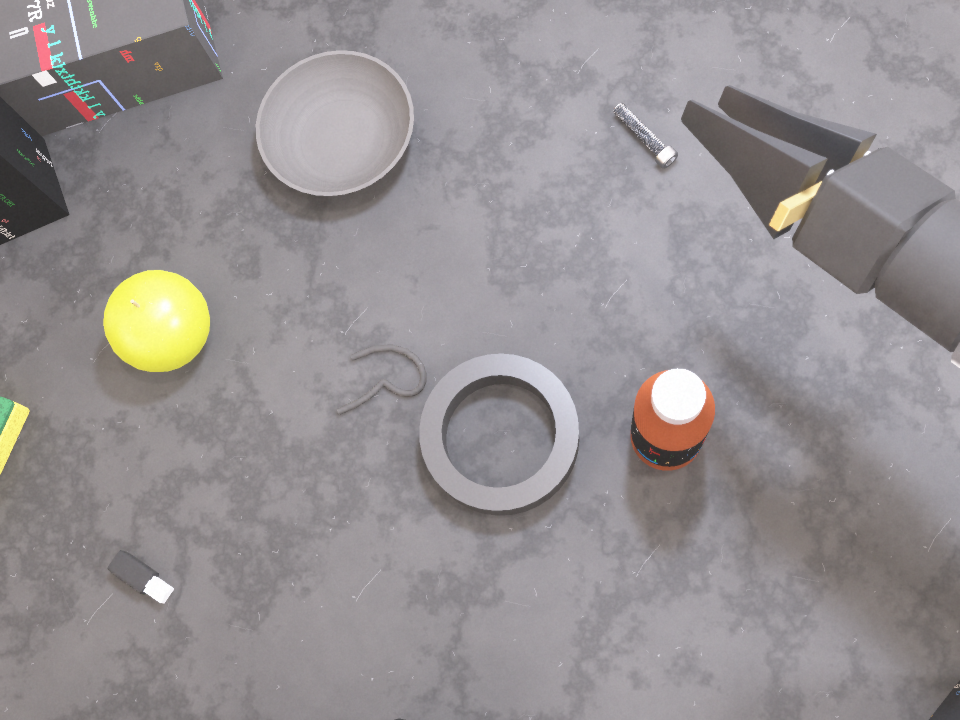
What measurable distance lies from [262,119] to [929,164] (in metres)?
0.479

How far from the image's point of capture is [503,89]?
80.9cm

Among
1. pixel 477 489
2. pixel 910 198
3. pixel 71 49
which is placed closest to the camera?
pixel 910 198

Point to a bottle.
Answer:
(671,419)

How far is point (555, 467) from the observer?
0.703 metres

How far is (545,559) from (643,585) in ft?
0.215

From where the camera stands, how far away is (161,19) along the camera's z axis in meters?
0.769

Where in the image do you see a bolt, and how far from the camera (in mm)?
(646, 136), 774 mm

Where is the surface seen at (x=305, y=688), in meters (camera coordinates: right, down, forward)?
(-0.114, 0.215, 0.704)

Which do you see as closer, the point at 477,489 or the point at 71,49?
the point at 477,489

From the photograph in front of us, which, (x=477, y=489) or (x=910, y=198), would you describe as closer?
(x=910, y=198)

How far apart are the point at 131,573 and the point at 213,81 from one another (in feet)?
1.237

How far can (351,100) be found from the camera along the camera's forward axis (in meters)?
0.815

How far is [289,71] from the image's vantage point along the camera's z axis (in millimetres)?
799

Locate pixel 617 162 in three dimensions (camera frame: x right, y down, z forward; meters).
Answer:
(0.100, -0.143, 0.783)

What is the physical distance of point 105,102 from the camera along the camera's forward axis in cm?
82.2

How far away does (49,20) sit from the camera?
2.553 feet

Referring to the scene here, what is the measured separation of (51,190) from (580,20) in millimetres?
416

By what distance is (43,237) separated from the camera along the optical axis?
2.674 ft
